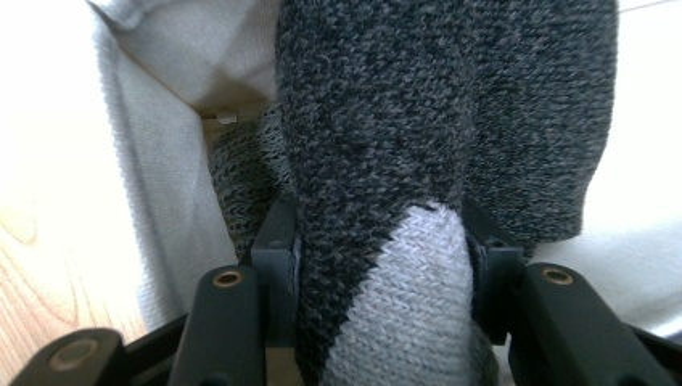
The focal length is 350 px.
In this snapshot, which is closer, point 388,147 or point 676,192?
point 388,147

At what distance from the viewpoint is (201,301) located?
62mm

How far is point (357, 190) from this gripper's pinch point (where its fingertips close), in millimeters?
42

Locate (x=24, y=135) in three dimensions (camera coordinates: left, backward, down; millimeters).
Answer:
(133, -147, -24)

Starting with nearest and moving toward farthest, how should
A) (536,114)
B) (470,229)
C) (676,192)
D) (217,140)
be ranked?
(470,229) < (536,114) < (217,140) < (676,192)

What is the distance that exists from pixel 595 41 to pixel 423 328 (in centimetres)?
10.2

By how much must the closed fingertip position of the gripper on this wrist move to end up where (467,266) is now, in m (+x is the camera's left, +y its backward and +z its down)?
(-0.017, 0.040, 0.009)

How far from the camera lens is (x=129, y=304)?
15.5 centimetres

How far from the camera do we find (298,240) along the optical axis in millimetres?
77

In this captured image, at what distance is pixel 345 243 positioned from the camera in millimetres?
72

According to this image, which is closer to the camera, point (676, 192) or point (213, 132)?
point (213, 132)

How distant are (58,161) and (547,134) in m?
0.194

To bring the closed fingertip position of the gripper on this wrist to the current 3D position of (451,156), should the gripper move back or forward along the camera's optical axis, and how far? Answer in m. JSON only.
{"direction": "back", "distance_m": 0.039}

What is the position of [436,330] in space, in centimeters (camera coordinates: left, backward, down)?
(-1.8, -6.6, 2.6)

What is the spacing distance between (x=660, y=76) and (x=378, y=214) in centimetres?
22.6

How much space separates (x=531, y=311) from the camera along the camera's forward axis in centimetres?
6.3

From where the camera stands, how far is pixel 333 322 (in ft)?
0.231

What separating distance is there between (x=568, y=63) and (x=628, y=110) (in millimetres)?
126

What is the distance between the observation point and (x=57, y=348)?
0.055m

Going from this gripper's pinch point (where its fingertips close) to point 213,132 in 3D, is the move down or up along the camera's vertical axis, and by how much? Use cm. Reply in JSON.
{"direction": "up", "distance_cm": 3.2}

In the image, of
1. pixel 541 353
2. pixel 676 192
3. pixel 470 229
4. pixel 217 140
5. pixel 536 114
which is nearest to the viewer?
pixel 541 353

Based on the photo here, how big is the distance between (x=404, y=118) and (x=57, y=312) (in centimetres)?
17.2

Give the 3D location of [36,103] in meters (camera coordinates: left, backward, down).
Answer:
(0.128, -0.147, -0.038)

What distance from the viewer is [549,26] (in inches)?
4.09

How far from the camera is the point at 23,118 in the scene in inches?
5.76

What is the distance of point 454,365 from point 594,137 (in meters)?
0.097
